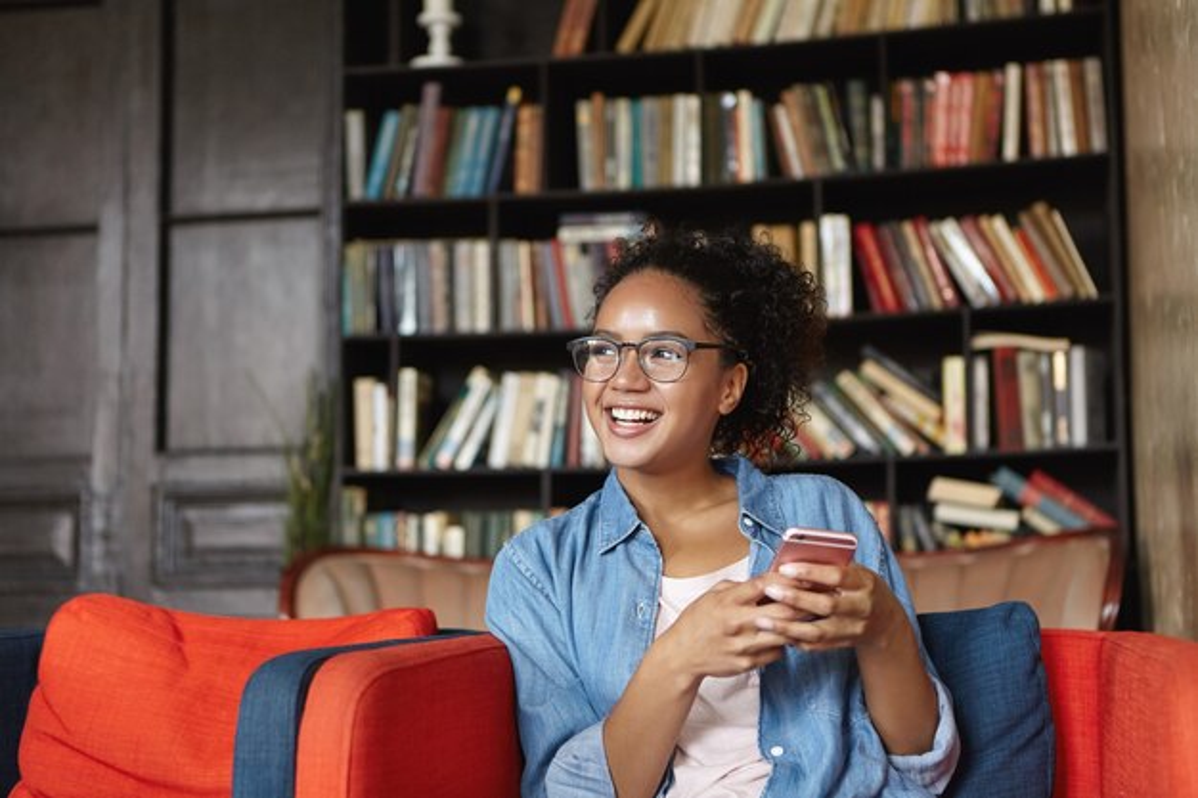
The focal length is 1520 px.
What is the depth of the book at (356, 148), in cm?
427.3
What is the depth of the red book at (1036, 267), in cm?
384.9
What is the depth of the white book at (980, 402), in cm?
384.2
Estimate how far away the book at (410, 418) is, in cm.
414.1
